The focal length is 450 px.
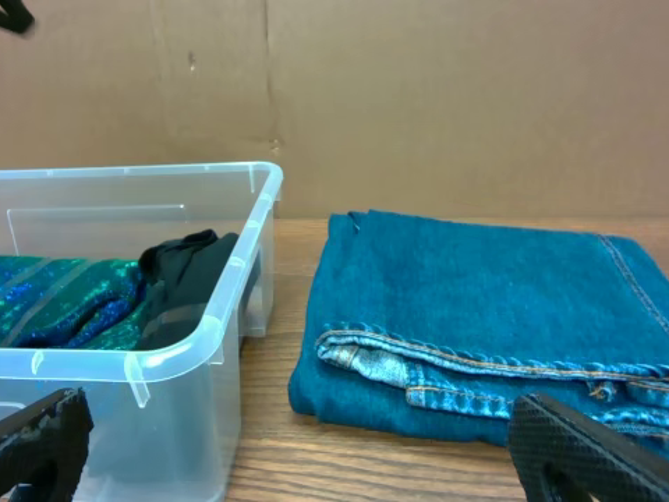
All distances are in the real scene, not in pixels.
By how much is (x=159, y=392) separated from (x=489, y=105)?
1.709 ft

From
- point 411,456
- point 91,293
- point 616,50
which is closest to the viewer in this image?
point 411,456

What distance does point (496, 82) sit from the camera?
0.559 metres

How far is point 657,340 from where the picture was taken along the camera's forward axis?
329mm

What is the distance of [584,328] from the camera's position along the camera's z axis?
338 millimetres

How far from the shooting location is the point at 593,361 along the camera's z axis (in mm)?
306

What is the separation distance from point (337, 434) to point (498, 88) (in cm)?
45.3

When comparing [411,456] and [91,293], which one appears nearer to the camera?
[411,456]

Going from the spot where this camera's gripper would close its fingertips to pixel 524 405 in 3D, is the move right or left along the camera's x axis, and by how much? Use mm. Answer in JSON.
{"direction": "right", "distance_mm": 46}

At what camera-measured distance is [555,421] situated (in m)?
0.082

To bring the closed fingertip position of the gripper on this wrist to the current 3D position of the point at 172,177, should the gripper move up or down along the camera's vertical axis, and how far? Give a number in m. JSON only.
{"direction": "up", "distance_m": 0.103}

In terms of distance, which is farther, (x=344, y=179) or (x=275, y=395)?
(x=344, y=179)

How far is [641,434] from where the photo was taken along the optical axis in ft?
0.926

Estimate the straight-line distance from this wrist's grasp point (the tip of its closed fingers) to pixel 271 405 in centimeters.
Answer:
25.5

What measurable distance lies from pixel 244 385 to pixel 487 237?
10.83 inches

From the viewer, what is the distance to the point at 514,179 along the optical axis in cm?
60.9

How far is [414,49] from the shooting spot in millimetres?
546

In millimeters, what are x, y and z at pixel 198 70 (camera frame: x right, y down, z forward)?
(-173, -230, 562)

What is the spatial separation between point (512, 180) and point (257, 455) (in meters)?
0.480

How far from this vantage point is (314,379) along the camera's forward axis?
0.308 metres

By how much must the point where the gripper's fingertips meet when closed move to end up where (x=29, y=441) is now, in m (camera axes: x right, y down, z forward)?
(-0.043, -0.003, -0.023)

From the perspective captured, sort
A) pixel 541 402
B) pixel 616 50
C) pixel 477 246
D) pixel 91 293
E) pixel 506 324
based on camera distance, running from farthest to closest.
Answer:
pixel 616 50 → pixel 477 246 → pixel 91 293 → pixel 506 324 → pixel 541 402

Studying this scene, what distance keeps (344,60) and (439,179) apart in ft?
0.643

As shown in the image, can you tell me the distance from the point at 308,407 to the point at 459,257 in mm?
200

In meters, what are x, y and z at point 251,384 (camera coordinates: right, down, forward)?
(-0.066, 0.105, 0.353)

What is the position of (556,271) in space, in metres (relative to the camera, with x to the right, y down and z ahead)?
(0.191, 0.017, 0.406)
